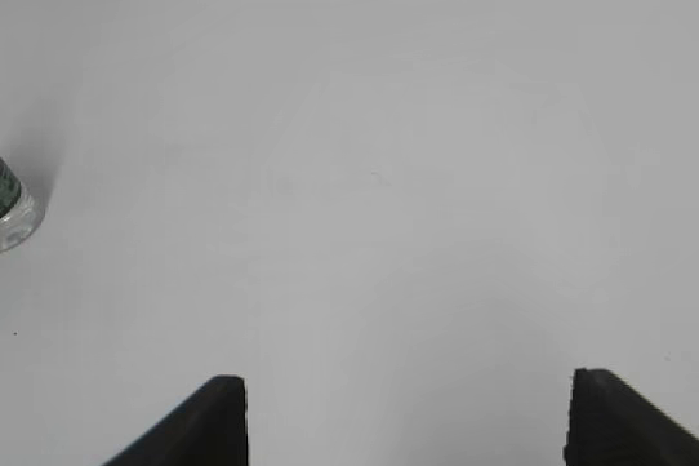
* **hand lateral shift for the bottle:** 258 millimeters left
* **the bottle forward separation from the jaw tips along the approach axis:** 324 millimeters
